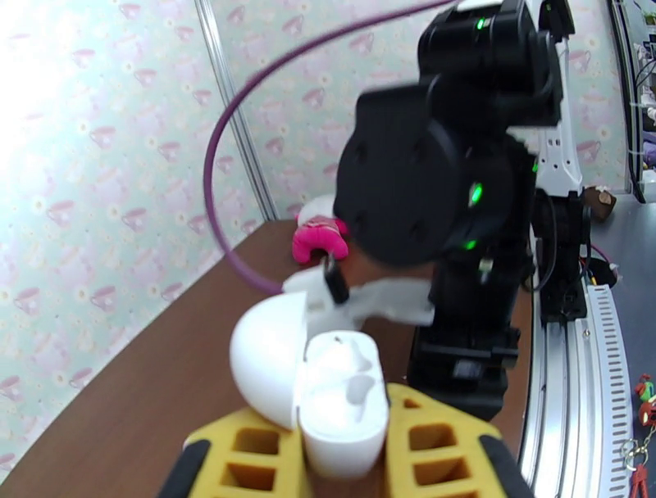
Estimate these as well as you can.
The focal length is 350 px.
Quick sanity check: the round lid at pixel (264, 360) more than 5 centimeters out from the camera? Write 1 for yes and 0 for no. 1
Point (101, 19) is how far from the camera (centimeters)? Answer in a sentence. The range from the camera to point (101, 19) is 55.5 centimeters.
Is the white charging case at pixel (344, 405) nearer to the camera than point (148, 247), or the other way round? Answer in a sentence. Of the two, point (148, 247) and the white charging case at pixel (344, 405), the one nearest the camera is the white charging case at pixel (344, 405).
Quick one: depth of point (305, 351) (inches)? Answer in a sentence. From where the picture was taken, point (305, 351) is about 3.2 inches away.
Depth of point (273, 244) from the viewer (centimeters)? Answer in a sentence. The depth of point (273, 244) is 84.2 centimeters.
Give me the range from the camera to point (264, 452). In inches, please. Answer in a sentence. Point (264, 452) sits 2.8 inches from the camera.
